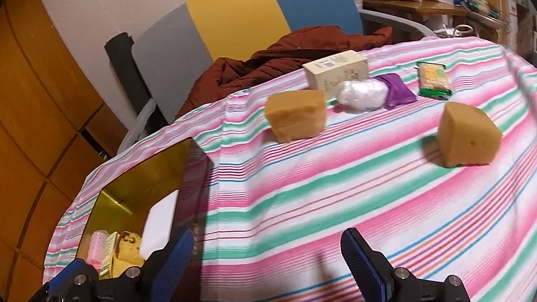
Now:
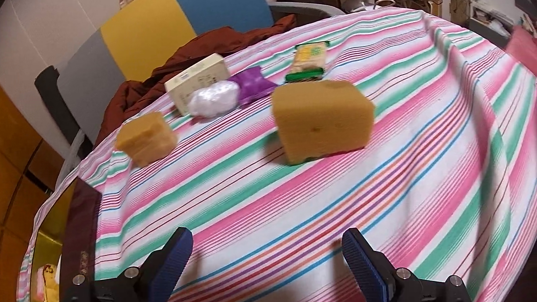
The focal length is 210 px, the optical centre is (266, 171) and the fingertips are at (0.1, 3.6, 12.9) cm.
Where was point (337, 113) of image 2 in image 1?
[486, 134]
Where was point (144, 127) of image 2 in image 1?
[308, 102]
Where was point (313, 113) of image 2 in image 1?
[473, 130]
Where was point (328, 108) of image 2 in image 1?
[481, 129]
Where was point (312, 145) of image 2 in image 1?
[465, 154]
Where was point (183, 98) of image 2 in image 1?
[326, 85]
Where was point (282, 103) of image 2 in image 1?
[456, 116]
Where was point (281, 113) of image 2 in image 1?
[456, 125]
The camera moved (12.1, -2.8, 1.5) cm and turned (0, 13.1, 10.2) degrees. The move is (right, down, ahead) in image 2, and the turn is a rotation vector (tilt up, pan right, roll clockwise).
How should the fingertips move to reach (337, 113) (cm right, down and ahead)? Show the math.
Same point in image 1: (486, 134)
Lens distortion: too large to triangulate
Depth by eye ≈ 14.3 cm
Right of the camera ≈ 5.2 cm
Down from the camera ≈ -4.3 cm
Offset = (right, down, depth) − fingertips = (5.2, -4.3, 14.3) − (0.1, 3.6, 12.9) = (5.1, -7.9, 1.4) cm
If I closed now, would that point be between the fingertips? no
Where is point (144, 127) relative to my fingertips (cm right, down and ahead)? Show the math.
Same point in image 1: (308, 102)
Lens distortion: too large to triangulate
Depth by eye ≈ 20.6 cm
Right of the camera ≈ -14.0 cm
Down from the camera ≈ -5.0 cm
Offset = (right, down, depth) − fingertips = (-14.0, -5.0, 20.6) − (0.1, 3.6, 12.9) = (-14.1, -8.6, 7.7) cm
If I closed now, would that point be between the fingertips? no
